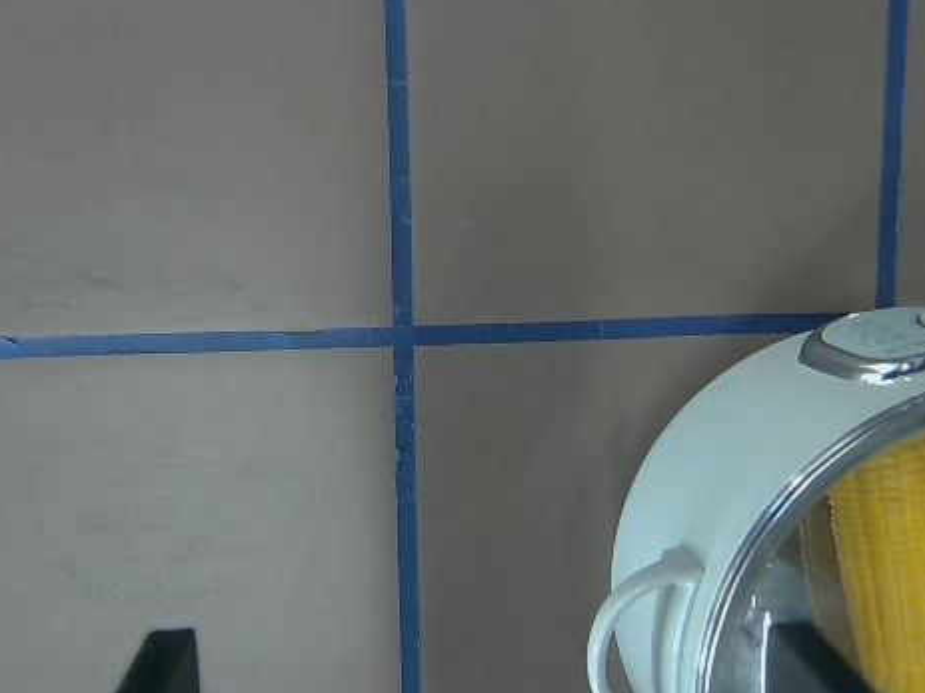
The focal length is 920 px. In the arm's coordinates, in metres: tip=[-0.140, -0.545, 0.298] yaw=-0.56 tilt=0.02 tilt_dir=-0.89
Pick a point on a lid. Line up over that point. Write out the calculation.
Lid: at (896, 546)
Where the gripper would land: (412, 363)
Error right in the image ~ 0.194 m
Error up in the image ~ -0.063 m
Image right, in the arm's axes = (cos(yaw), sin(yaw)) = (cos(-0.56), sin(-0.56)) = (0.847, -0.531)
Image up, in the arm's axes = (-sin(yaw), cos(yaw)) = (0.531, 0.847)
Move = error right * image right + error up * image up = 0.194 * (0.847, -0.531) + (-0.063) * (0.531, 0.847) = (0.131, -0.156) m
Target = tip + move = (-0.140, -0.545) + (0.131, -0.156) = (-0.009, -0.701) m
Length of the move = sqrt(0.131**2 + (-0.156)**2) = 0.204 m
Lined up to begin with (within 0.02 m)? 0.204 >= 0.02, so no
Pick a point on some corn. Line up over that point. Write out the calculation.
Corn: at (900, 502)
Where the gripper would land: (412, 363)
Error right in the image ~ 0.194 m
Error up in the image ~ -0.045 m
Image right, in the arm's axes = (cos(yaw), sin(yaw)) = (cos(-0.56), sin(-0.56)) = (0.847, -0.531)
Image up, in the arm's axes = (-sin(yaw), cos(yaw)) = (0.531, 0.847)
Move = error right * image right + error up * image up = 0.194 * (0.847, -0.531) + (-0.045) * (0.531, 0.847) = (0.140, -0.141) m
Target = tip + move = (-0.140, -0.545) + (0.140, -0.141) = (0.000, -0.686) m
Length of the move = sqrt(0.140**2 + (-0.141)**2) = 0.199 m
Lined up to begin with (within 0.02 m)? 0.199 >= 0.02, so no
